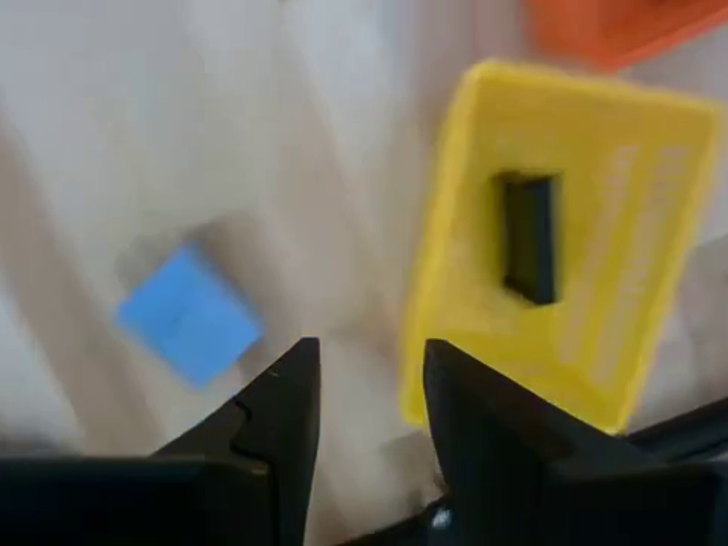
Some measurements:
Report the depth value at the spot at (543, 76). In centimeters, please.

18.8

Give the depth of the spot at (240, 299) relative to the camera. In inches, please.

9.9

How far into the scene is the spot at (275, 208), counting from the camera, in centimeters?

24.2

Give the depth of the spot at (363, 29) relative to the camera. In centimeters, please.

22.7

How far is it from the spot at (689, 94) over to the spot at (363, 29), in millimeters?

172

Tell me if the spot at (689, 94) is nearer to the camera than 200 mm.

No.

